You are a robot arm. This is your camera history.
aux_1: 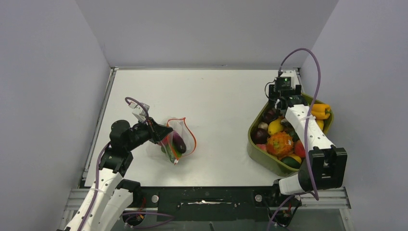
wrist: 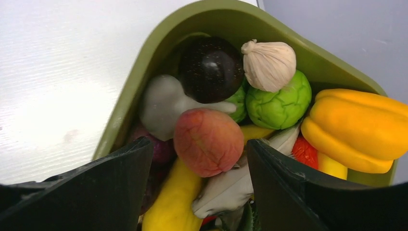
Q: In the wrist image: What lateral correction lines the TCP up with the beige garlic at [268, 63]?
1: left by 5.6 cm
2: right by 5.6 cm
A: 2
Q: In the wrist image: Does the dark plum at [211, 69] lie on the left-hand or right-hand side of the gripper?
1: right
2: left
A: 1
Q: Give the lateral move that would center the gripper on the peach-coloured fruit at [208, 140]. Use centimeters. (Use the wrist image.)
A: right by 0.7 cm
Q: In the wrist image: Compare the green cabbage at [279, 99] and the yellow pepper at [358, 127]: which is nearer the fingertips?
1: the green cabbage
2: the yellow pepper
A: 1
